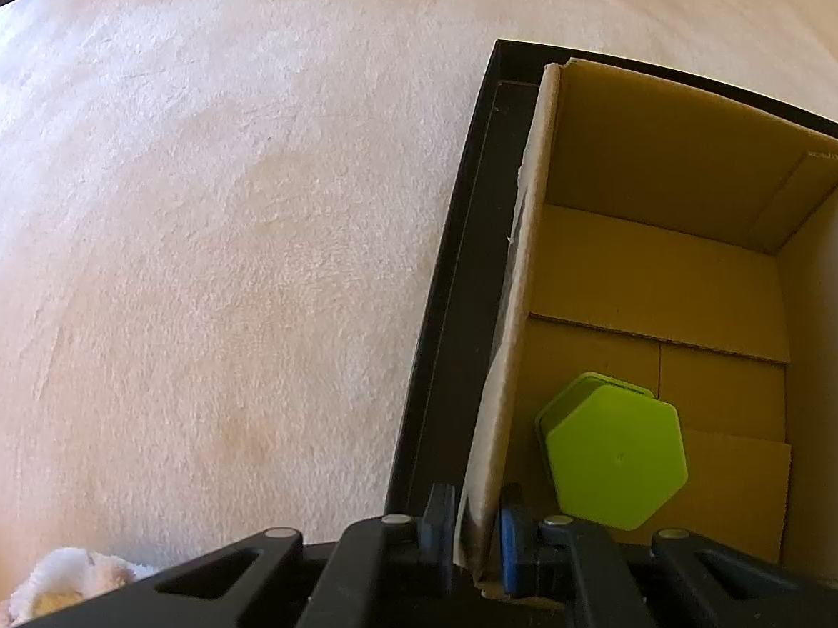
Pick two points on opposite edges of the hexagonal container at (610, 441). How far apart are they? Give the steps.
Physical size ≈ 4.8 cm
Edge pixels: (547, 467), (680, 431)
Size in the image = √((680 - 547)² + (467 - 431)²) = 138 px
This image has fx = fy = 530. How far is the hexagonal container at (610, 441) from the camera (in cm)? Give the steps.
Depth = focal length × physical size / size in the image = 530 × 4.8 / 138 = 18.4 cm
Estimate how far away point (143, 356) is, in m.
0.253
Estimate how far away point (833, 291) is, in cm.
20.7
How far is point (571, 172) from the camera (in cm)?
24.6
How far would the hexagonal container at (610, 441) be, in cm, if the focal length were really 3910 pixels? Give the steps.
Depth = focal length × physical size / size in the image = 3910 × 4.8 / 138 = 136.0 cm
